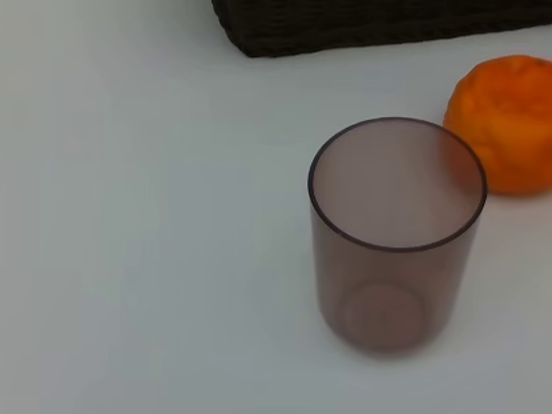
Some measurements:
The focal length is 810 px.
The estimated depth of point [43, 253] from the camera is four hundred thirty-eight millimetres.
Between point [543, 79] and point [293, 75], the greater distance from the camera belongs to point [293, 75].
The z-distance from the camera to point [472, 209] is three hundred twenty-eight millimetres.
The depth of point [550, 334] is three hundred ninety-eight millimetres.
